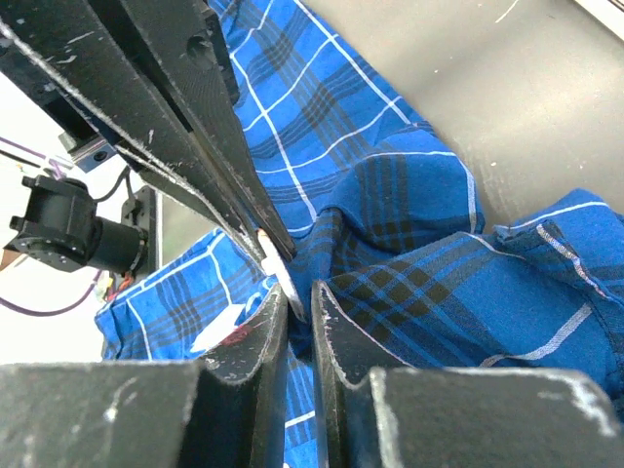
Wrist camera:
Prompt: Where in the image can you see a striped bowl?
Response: No striped bowl in this image

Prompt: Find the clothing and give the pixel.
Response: x=390, y=283

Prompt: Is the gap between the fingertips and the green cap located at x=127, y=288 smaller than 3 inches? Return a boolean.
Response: Not in view

